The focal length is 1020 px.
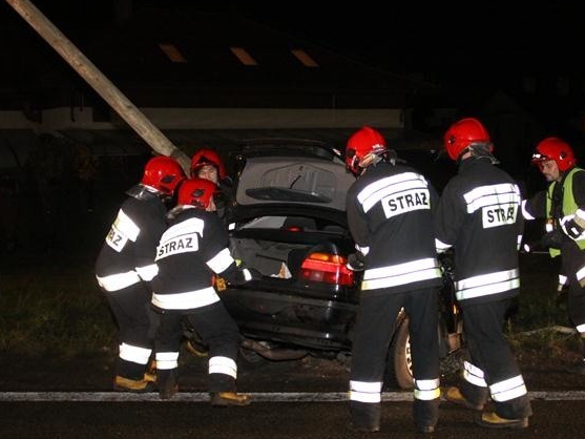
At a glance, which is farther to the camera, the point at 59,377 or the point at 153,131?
the point at 153,131

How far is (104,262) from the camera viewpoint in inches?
300

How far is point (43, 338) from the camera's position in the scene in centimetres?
927

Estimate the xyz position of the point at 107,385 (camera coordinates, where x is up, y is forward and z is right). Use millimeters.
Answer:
(-1252, 7776, -1388)

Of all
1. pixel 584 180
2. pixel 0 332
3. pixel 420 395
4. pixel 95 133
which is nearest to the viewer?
pixel 420 395

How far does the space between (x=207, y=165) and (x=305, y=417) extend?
3.39 meters

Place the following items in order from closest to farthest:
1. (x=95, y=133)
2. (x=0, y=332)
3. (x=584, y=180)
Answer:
(x=584, y=180) < (x=0, y=332) < (x=95, y=133)

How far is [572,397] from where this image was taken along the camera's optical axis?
7087mm

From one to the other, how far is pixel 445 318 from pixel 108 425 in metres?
2.59

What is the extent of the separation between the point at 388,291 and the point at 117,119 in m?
26.4

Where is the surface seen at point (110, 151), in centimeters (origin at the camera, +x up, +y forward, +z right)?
(232, 3537, -621)

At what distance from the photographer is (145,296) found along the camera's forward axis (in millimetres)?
7722

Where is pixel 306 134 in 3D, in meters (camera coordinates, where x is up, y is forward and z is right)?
(3.15, 38.23, 0.51)

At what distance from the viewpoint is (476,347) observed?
21.2ft

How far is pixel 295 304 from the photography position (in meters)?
7.30

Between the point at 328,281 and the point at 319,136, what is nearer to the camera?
the point at 328,281

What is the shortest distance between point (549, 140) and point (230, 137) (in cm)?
3022

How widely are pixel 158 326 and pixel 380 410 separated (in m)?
2.07

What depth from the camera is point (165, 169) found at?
7.53 meters

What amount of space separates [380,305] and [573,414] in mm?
1512

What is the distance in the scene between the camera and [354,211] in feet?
21.1

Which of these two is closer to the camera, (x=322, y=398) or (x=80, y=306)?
(x=322, y=398)

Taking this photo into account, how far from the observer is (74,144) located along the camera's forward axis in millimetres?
28463
